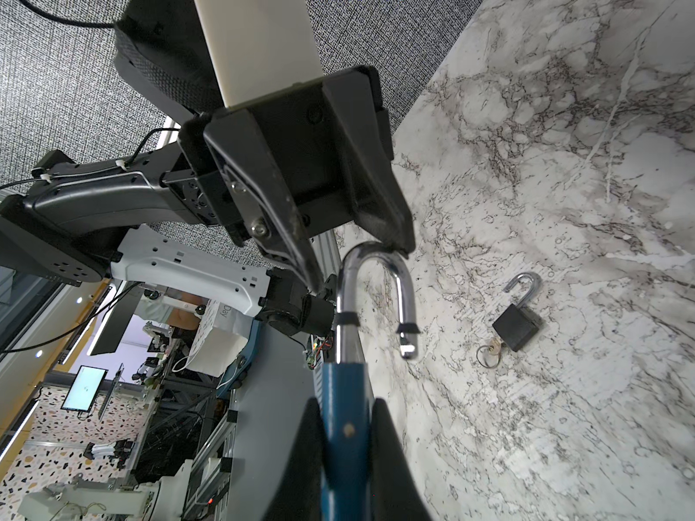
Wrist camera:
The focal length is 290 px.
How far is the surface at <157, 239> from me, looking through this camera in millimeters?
398
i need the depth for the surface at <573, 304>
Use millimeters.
239
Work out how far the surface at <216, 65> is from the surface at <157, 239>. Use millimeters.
346
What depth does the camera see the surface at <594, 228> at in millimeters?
244
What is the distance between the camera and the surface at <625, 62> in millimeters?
269
